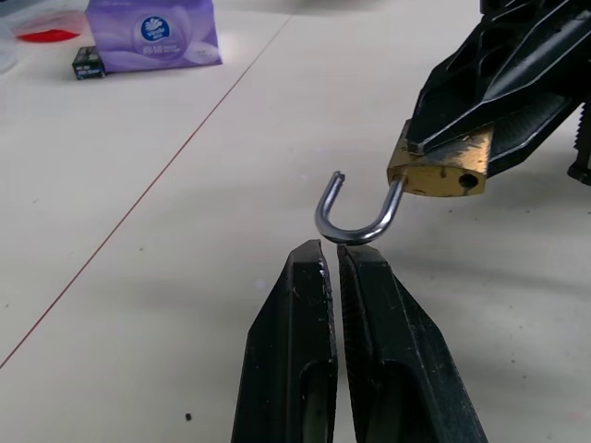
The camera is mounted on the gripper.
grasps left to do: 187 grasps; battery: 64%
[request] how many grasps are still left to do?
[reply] there are 187 grasps left to do.
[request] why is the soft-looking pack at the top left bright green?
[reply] it isn't green, the pack at the top left is purple.
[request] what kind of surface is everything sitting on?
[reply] it's a pale, whitish flat surface with a thin red line running across it and a few dark specks.
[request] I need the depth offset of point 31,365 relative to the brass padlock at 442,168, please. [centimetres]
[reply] 8 cm
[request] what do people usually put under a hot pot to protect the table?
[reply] a trivet or heatproof mat
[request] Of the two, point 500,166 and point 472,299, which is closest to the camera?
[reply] point 500,166
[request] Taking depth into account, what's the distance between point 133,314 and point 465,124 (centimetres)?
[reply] 17 cm
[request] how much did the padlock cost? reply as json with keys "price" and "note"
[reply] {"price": null, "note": "can't tell the price from the photo"}
